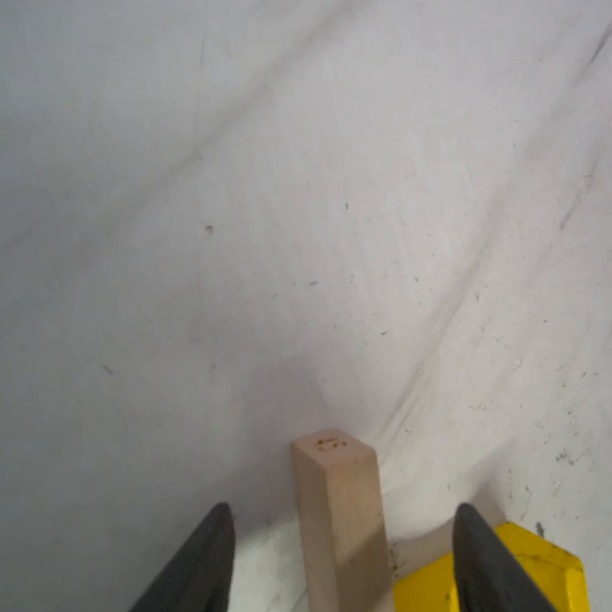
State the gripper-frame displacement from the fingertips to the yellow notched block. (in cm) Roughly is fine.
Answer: Right 2 cm, down 4 cm, forward 0 cm
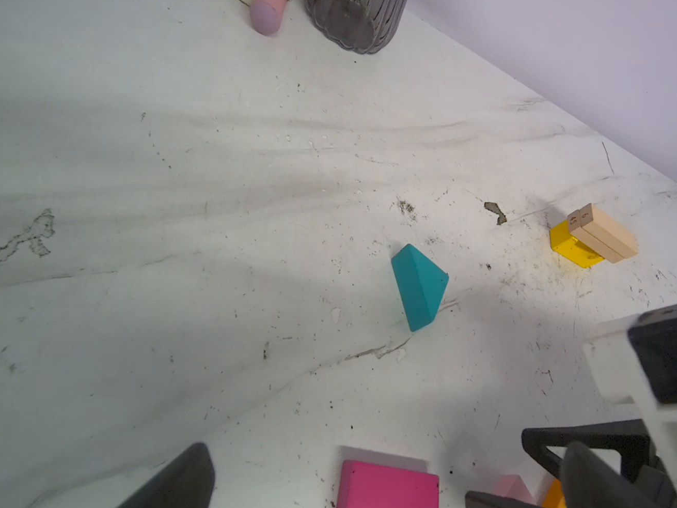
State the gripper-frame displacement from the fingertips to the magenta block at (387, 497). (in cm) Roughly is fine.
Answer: Left 0 cm, down 11 cm, forward 6 cm
